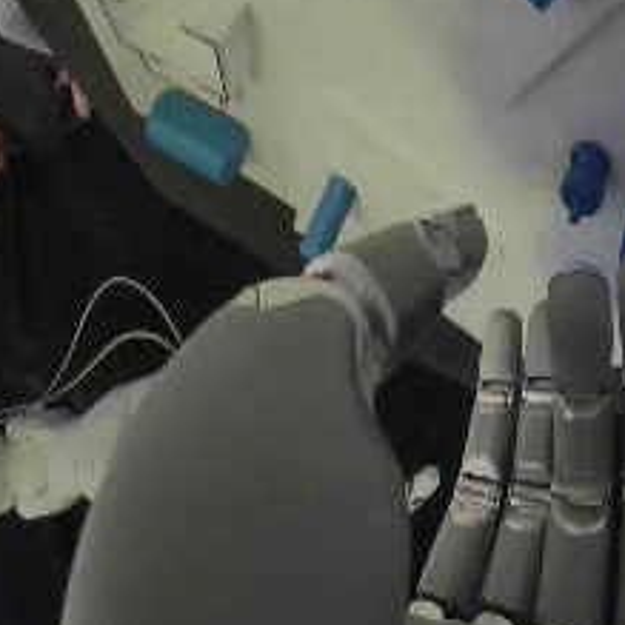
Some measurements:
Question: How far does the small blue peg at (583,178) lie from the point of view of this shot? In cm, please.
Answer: 9.2

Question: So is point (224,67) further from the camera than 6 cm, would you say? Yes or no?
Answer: yes

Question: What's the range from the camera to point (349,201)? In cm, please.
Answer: 18.8

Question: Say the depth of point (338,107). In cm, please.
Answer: 15.7

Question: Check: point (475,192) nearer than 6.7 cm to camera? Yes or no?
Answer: no

